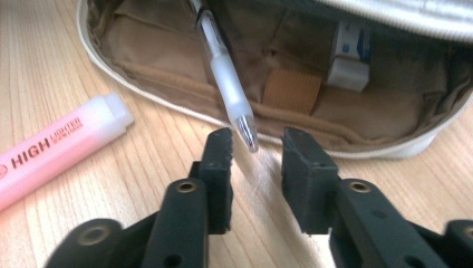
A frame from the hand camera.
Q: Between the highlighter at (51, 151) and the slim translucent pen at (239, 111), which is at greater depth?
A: The highlighter.
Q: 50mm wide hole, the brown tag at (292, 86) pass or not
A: Yes.
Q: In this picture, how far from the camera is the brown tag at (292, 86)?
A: 123mm.
